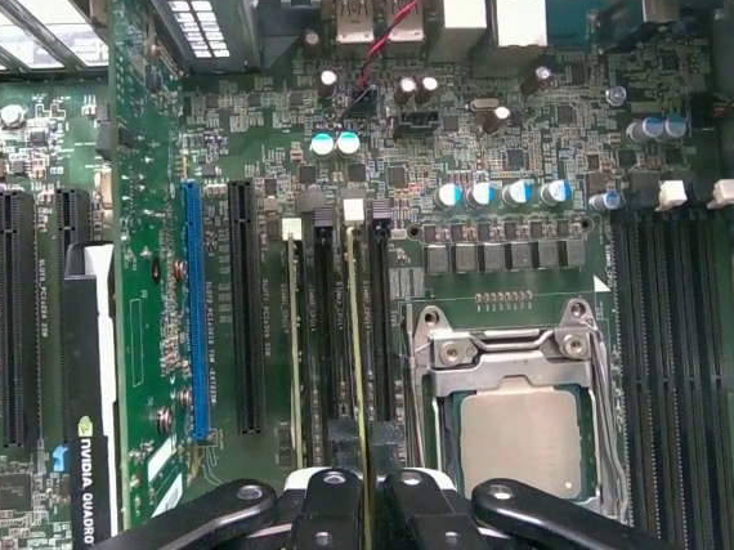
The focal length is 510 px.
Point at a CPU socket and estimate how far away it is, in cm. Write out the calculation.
Pixel: (522, 428)
Endpoints: (413, 417), (611, 409)
Apparent size = sqrt((611 - 413)^2 + (417 - 409)^2) = 198 px
Actual size: about 7.5 cm
Distance from the camera = focal length * actual size / apparent size = 510 * 7.5 / 198 = 19.3 cm
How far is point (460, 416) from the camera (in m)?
0.183
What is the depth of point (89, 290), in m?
0.118
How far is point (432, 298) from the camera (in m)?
0.190
